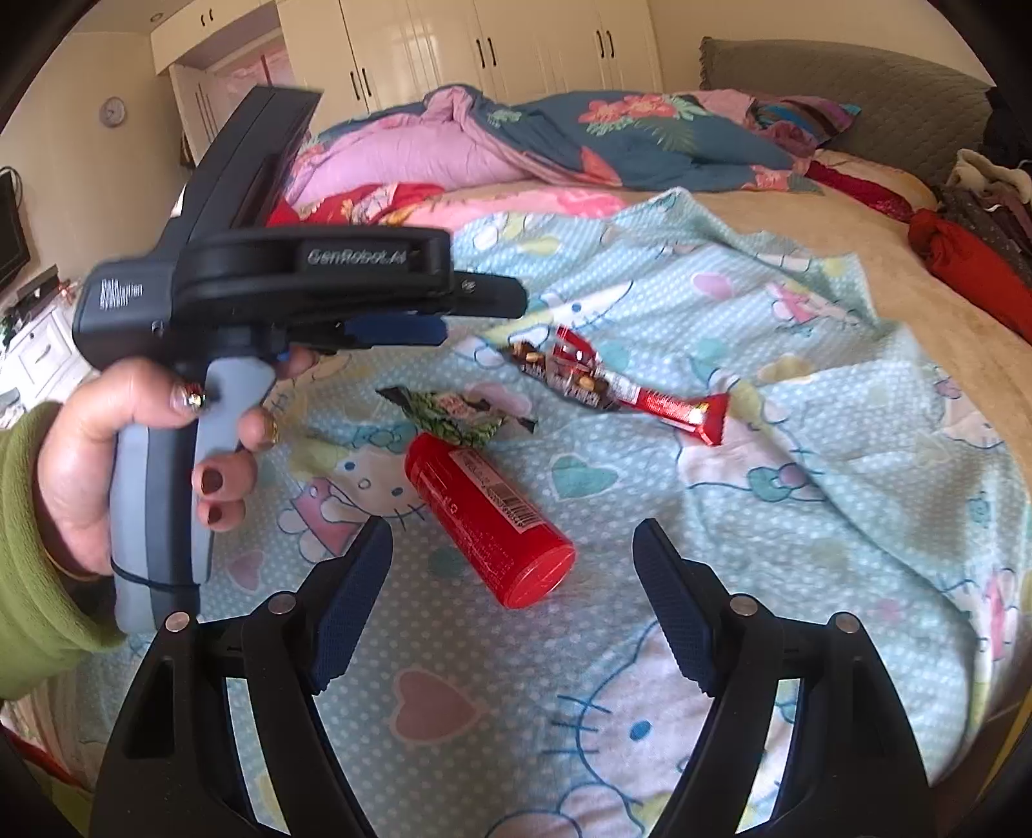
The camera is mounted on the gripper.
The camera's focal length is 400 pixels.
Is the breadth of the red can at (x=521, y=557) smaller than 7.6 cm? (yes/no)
Yes

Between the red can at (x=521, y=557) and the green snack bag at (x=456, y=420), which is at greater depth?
The green snack bag

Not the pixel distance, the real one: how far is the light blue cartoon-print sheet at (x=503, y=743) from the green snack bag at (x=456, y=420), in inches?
Roughly 5.3 in

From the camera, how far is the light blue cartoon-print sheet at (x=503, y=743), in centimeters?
Roughly 9.9 cm

